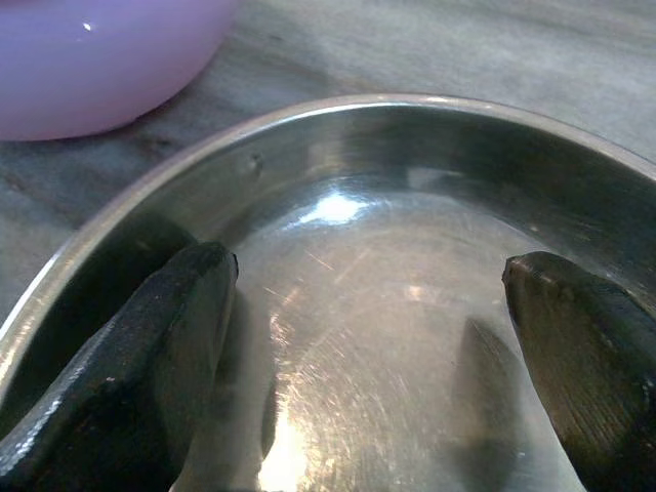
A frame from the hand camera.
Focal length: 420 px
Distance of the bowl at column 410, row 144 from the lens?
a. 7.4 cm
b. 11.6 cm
b. 11.6 cm
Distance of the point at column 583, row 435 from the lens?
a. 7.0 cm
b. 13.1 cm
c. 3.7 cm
a. 7.0 cm
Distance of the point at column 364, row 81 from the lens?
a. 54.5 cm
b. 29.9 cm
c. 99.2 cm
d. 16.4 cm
d. 16.4 cm
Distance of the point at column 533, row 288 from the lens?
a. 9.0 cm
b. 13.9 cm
a. 9.0 cm
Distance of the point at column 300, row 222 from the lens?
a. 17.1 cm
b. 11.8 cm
b. 11.8 cm
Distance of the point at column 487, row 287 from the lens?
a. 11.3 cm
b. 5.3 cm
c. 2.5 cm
a. 11.3 cm
